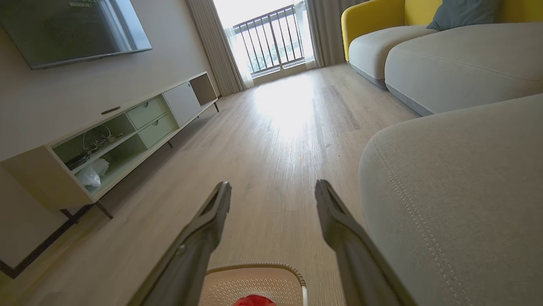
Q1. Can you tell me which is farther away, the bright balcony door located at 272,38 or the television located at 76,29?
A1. bright balcony door

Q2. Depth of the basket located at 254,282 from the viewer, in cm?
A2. 48

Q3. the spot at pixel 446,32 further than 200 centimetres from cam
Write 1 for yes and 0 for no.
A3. 0

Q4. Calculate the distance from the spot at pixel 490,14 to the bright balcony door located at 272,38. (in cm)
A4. 270

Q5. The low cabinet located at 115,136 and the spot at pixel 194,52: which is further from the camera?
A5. spot at pixel 194,52

